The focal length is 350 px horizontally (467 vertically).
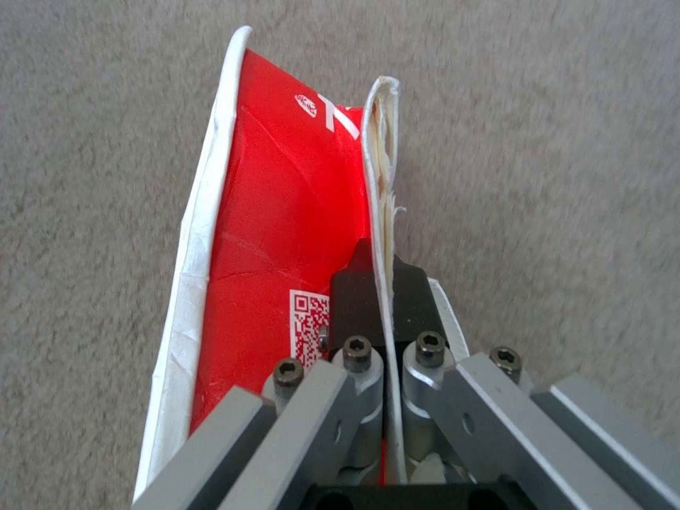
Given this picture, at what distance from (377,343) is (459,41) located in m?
0.124

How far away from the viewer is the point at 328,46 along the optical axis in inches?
6.85

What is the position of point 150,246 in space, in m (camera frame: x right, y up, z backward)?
(-0.088, 0.003, -0.158)

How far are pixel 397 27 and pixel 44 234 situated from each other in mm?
184

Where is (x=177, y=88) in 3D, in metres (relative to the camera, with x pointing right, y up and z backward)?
(-0.084, 0.064, -0.176)

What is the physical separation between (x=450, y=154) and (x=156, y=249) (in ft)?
0.451

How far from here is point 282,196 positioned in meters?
0.137

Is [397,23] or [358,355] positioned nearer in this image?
[358,355]

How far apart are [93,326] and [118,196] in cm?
4.6

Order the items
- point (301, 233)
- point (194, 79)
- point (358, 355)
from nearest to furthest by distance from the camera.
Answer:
1. point (358, 355)
2. point (301, 233)
3. point (194, 79)

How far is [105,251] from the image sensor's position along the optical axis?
0.158m

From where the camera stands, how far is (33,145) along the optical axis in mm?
170

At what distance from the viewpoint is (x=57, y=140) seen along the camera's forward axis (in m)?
0.170

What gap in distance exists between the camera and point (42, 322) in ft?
0.493

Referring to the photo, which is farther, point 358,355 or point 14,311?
point 14,311

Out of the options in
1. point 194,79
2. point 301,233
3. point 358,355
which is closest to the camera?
point 358,355

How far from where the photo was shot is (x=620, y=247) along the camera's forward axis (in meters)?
0.141

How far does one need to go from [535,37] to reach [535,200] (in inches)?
2.41

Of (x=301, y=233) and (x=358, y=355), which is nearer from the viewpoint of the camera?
(x=358, y=355)

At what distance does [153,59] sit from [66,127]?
0.163ft

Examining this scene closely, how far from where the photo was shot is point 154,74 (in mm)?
179

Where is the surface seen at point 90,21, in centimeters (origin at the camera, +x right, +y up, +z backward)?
(-14.1, 9.8, -19.1)

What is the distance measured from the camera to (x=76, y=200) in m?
0.162
